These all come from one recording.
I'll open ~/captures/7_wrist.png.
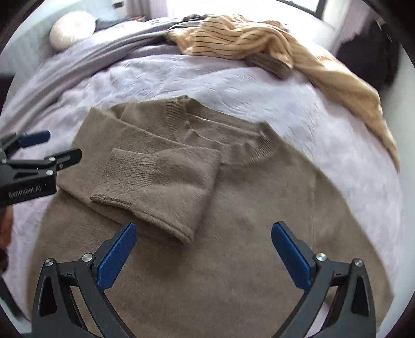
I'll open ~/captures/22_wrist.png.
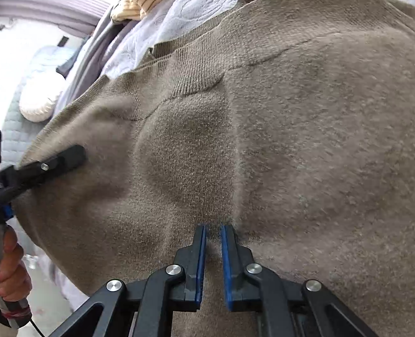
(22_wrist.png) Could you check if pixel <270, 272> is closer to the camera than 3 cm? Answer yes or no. No.
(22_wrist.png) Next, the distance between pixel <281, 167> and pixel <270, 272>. roughly 5.5 cm
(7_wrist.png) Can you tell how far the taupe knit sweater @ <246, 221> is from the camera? It's roughly 16.7 cm from the lens.
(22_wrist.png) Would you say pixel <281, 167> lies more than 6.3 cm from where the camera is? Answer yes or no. Yes.
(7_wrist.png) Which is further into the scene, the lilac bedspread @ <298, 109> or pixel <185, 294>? The lilac bedspread @ <298, 109> is more distant.
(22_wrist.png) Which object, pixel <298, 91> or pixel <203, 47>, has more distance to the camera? Probably pixel <203, 47>.
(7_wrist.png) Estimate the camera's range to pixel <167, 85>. Maybe 28.1 cm.
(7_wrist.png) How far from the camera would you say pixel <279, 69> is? Roughly 30.4 cm.
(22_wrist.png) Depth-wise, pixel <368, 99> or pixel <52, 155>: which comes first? Looks like pixel <368, 99>.
